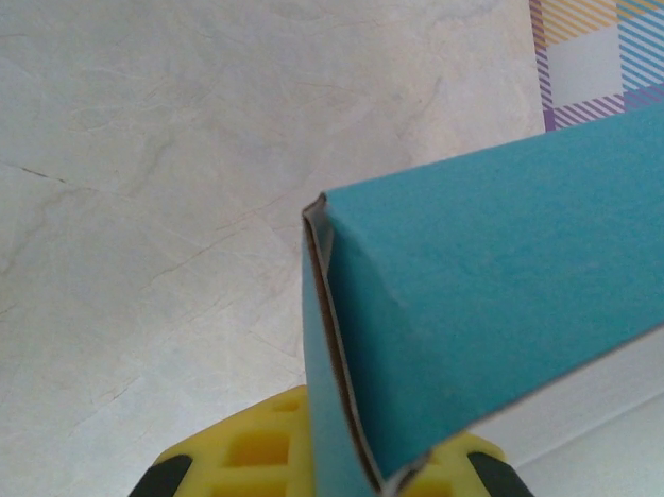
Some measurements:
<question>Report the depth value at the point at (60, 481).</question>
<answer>around 193 mm</answer>
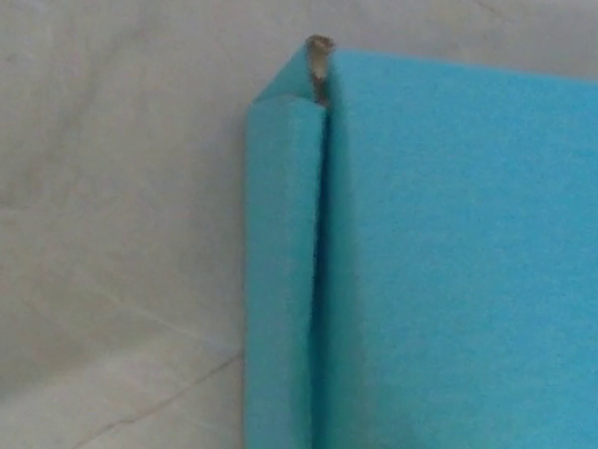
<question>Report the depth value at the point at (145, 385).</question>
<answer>around 118 mm</answer>
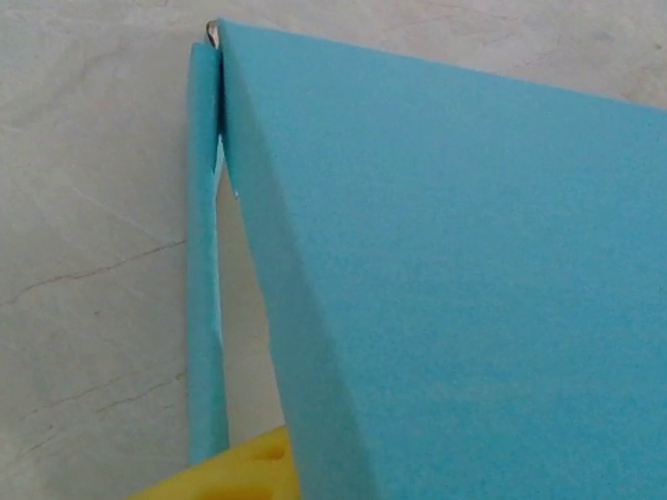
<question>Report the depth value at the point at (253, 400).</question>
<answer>around 126 mm</answer>
